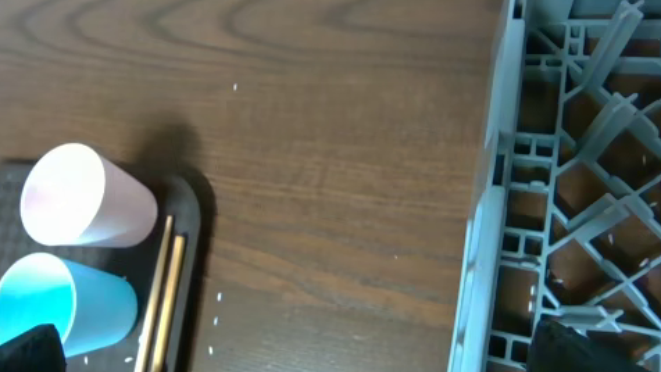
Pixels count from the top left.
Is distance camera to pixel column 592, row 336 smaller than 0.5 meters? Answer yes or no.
yes
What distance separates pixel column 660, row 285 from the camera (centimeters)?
I'd say 28.0 centimeters.
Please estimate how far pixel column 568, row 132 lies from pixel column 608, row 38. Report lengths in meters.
Somewhere around 0.068 meters.
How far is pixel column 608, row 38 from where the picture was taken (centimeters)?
The depth is 26.6 centimeters.
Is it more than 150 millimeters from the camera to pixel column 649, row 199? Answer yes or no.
yes
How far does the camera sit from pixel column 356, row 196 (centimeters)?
Roughly 35.2 centimeters.
